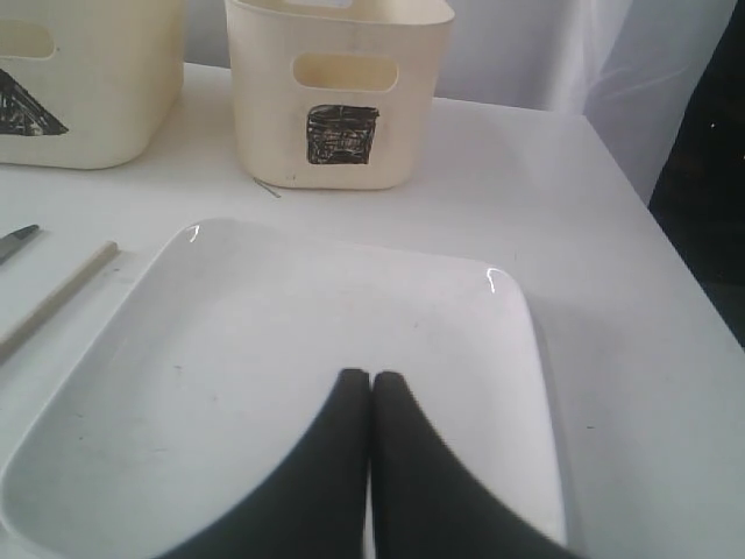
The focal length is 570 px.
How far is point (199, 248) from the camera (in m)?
0.381
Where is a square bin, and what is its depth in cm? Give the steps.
Position in the image: (339, 94)
Edges: (233, 94), (433, 94)
Apparent size = 433 - 233 = 200 px
True size: about 15.9 cm
Depth = focal length * true size / apparent size = 570 * 15.9 / 200 = 45.3 cm
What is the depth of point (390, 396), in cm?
10.3
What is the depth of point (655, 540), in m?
0.266
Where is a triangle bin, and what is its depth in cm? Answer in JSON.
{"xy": [82, 82], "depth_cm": 42.6}
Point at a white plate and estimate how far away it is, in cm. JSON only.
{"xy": [292, 386], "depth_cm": 31.7}
